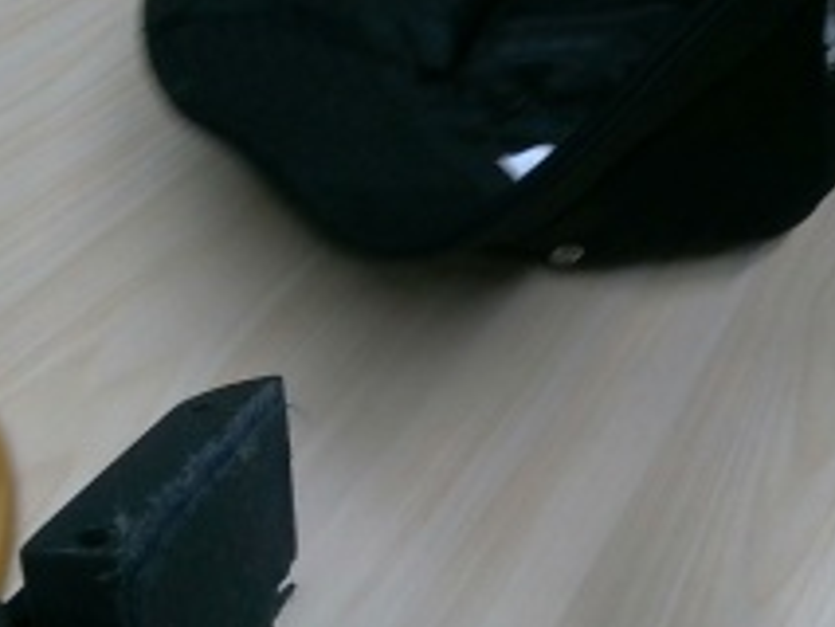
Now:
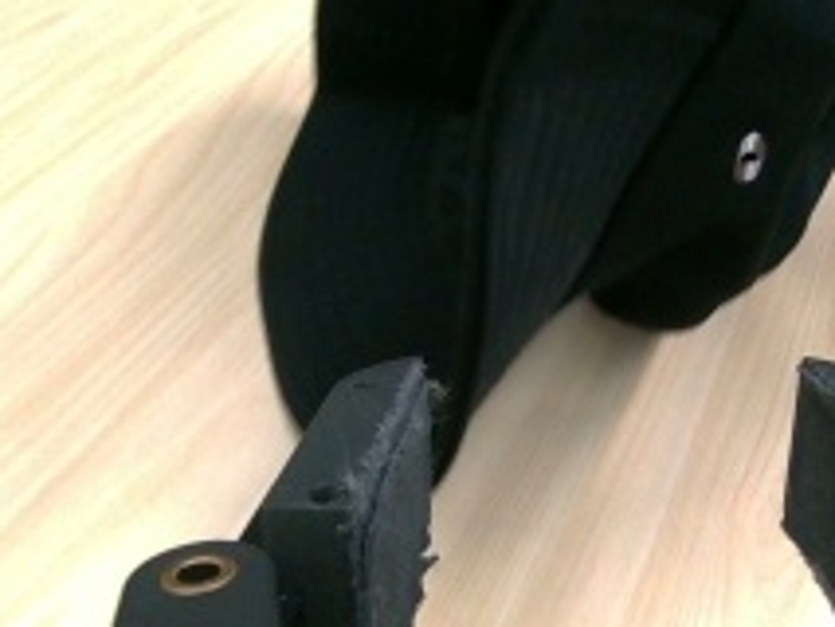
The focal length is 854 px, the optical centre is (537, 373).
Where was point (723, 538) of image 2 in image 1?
[802, 331]
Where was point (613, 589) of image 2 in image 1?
[677, 369]
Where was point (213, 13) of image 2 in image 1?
out of view
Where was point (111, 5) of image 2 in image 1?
out of view
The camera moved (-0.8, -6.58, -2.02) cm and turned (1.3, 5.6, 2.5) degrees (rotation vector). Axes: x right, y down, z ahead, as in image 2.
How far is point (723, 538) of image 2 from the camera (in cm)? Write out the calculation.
Same point in image 1: (802, 331)
Lens distortion: small
Without the rotation = (802, 331) rotated by (-1.3, -5.6, -2.5) degrees = (711, 342)
Parallax in y = 342 - 538 = -196 px
Pixels from centre = 342 - 373 = -31 px
Depth = (focal length * move down - pixels from centre * move ahead) / parallax = (854 * (-6.58) - (-31) * (-2.02)) / (-196) = (-5619.32 - 62.62) / (-196) = -5681.94 / (-196) = 29.0 cm
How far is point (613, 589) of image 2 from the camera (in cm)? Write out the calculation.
Same point in image 1: (677, 369)
Lens distortion: small
Without the rotation = (677, 369) rotated by (-1.3, -5.6, -2.5) degrees = (593, 384)
Parallax in y = 384 - 589 = -205 px
Pixels from centre = 384 - 373 = 11 px
Depth = (focal length * move down - pixels from centre * move ahead) / parallax = (854 * (-6.58) - 11 * (-2.02)) / (-205) = (-5619.32 - (-22.22)) / (-205) = -5597.1 / (-205) = 27.3 cm
